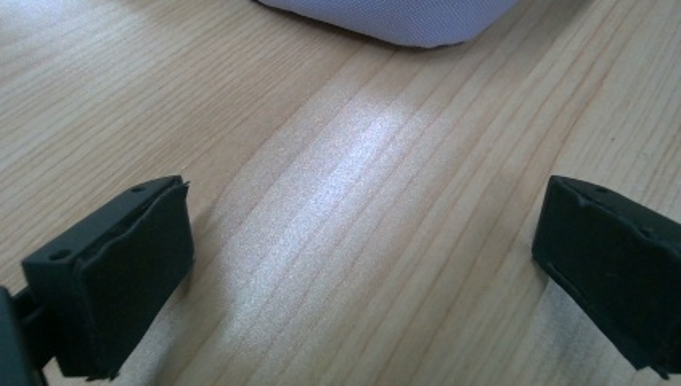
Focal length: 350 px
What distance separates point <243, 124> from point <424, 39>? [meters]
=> 0.066
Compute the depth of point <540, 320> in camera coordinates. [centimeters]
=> 8.9
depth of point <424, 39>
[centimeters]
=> 11.5
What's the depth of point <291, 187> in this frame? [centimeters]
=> 10.3
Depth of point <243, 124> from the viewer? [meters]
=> 0.111
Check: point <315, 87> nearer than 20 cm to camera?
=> Yes.
